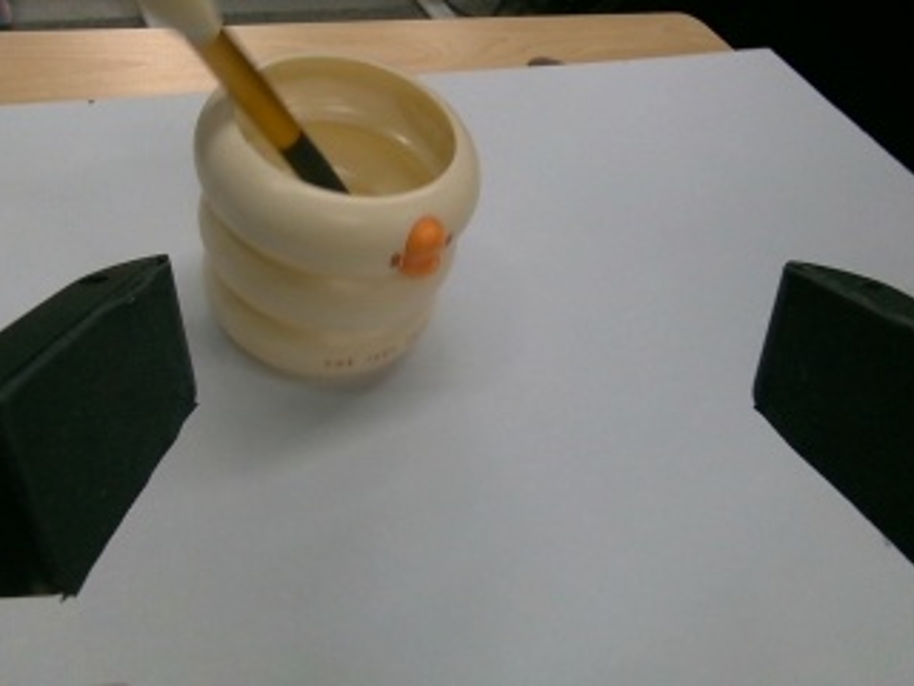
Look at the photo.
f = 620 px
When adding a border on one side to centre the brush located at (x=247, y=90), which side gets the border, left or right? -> left
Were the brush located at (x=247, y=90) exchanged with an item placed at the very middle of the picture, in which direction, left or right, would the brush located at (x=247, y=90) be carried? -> right
